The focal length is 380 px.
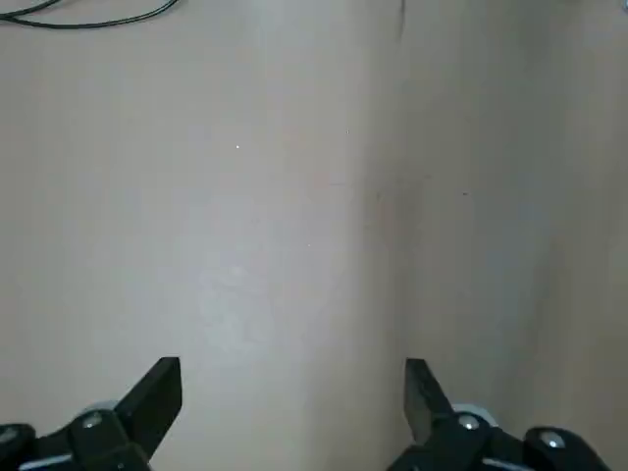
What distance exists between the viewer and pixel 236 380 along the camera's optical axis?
0.583m

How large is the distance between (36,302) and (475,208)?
67.2 cm

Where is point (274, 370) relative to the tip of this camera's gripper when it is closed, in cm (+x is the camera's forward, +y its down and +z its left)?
(42.5, 14.7, 5.5)

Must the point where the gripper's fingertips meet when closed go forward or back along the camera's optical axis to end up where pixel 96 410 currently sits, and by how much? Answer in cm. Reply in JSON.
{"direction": "back", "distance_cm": 5.4}

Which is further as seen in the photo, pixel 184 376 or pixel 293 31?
pixel 184 376

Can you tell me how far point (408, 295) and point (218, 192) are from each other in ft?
1.044

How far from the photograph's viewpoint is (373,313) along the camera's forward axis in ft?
1.865

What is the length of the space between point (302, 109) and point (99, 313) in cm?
43.1

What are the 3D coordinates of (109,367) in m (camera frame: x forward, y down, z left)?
(0.584, 0.196, 0.319)

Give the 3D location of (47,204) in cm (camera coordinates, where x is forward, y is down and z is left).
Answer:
(55.9, -5.4, 39.7)

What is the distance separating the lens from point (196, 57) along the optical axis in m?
0.534

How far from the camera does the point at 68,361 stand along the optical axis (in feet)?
1.917

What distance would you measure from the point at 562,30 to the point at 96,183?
69.7cm

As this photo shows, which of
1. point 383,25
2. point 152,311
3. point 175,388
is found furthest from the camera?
point 152,311

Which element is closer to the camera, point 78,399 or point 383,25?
point 383,25

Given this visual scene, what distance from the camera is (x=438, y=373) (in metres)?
0.576

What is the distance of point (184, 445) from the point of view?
59.6cm

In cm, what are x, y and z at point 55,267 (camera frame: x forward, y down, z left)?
(56.9, 4.0, 39.2)

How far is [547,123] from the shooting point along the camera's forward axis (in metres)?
0.536

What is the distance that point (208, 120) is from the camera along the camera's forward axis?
1.782 feet

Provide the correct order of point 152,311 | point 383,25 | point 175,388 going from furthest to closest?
point 152,311 → point 383,25 → point 175,388

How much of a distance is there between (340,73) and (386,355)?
418mm

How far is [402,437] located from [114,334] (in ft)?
1.550

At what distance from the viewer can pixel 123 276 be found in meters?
0.569

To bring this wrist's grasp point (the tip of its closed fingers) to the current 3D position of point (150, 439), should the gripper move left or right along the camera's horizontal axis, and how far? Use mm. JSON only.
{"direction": "left", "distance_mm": 43}

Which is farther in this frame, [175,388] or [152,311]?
[152,311]

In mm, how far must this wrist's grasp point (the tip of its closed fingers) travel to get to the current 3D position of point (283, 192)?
416
